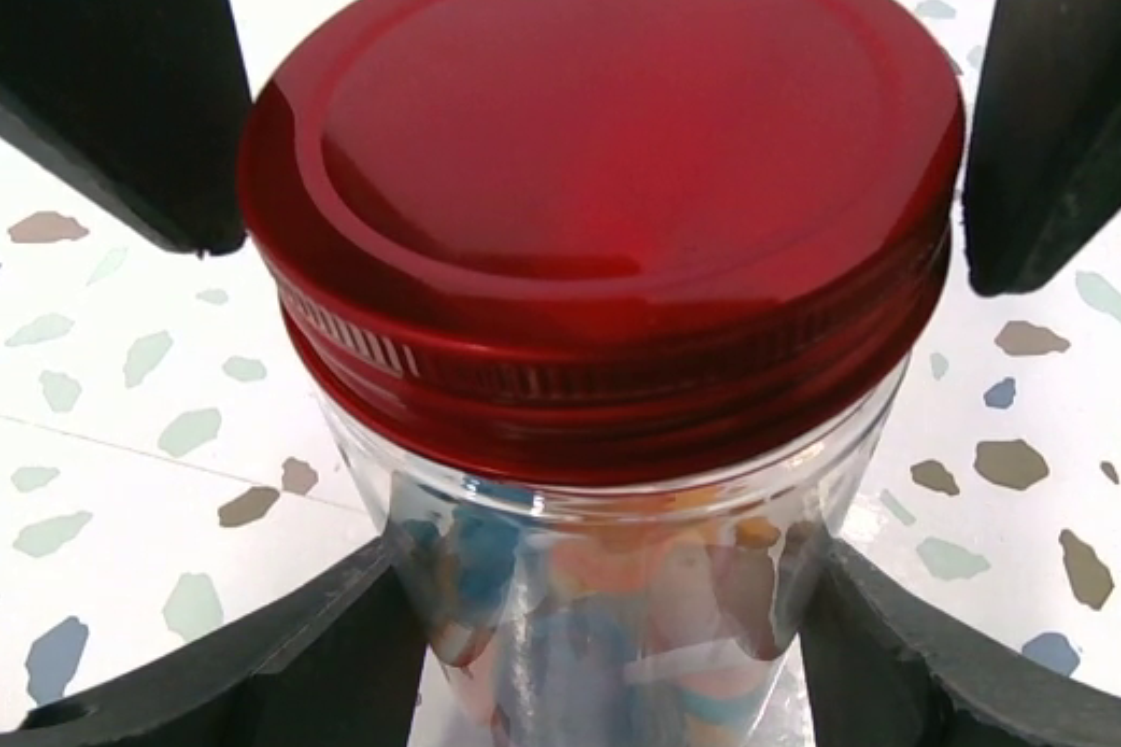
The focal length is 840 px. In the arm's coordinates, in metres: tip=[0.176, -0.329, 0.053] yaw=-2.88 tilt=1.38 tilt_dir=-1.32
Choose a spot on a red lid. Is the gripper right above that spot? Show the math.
Red lid: at (597, 194)
Where the gripper would land: (615, 543)
Offset right in the picture ≈ 0.000 m
Offset up in the picture ≈ -0.007 m, ignoring height (the point only appears above the landing spot because of the viewpoint)
Picture right, in the arm's axes = (cos(yaw), sin(yaw)) = (cos(-2.88), sin(-2.88)) = (-0.966, -0.259)
Picture up, in the arm's axes = (-sin(yaw), cos(yaw)) = (0.259, -0.966)
Move = offset right × picture right + offset up × picture up = 0.000 × (-0.966, -0.259) + (-0.007) × (0.259, -0.966) = (-0.002, 0.007) m
Target = tip + move = (0.176, -0.329) + (-0.002, 0.007) = (0.174, -0.322) m
Length of the move = √((-0.002)² + 0.007²) = 0.007 m
Lined up (within 0.02 m)? 0.007 < 0.02, so yes
